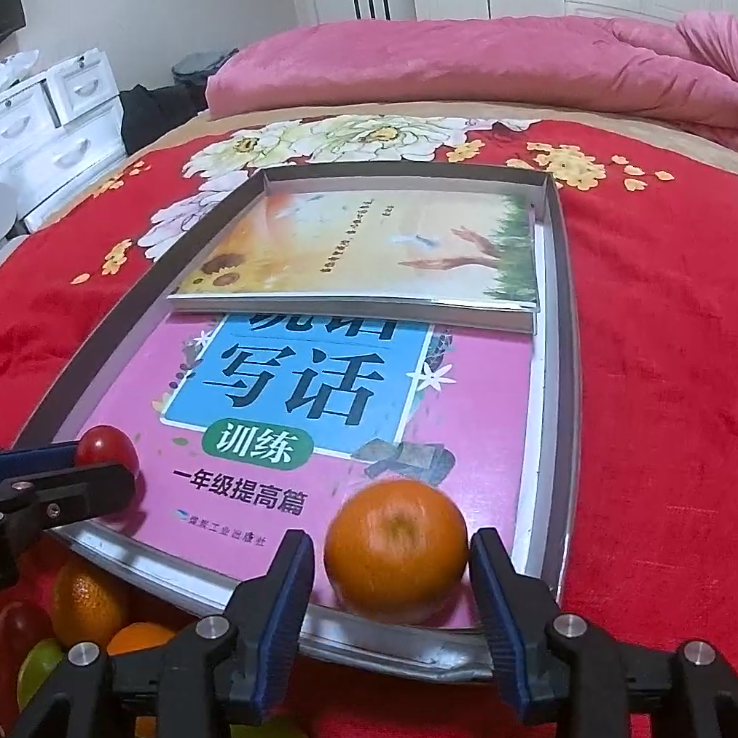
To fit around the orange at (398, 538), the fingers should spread 37 mm.
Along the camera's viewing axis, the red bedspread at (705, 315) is 191 mm out.
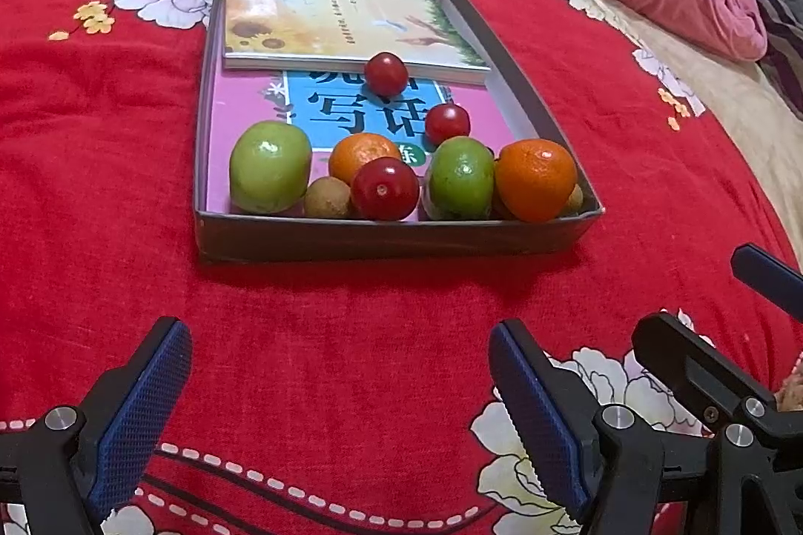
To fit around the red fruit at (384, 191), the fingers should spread 31 mm.
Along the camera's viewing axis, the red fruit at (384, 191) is 198 mm out.
